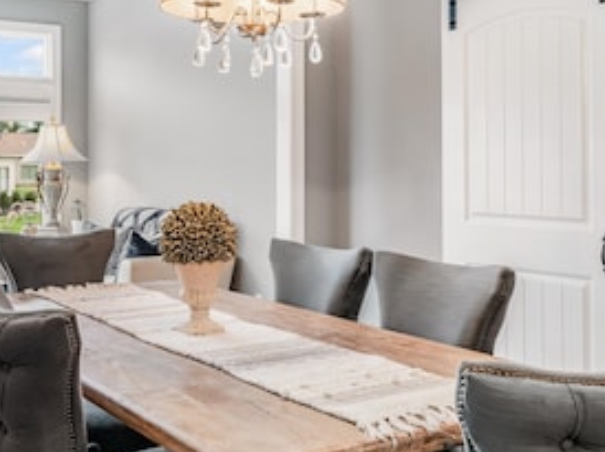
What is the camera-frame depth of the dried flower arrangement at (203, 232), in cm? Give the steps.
Edges: (159, 235), (238, 235)
Physical size across the line of sight ≈ 23.5 cm
Size in the image = 238 - 159 = 79 px
Focal length ≈ 840 px
Distance = focal length × physical size / size in the image = 840 × 23.5 / 79 = 249.9 cm
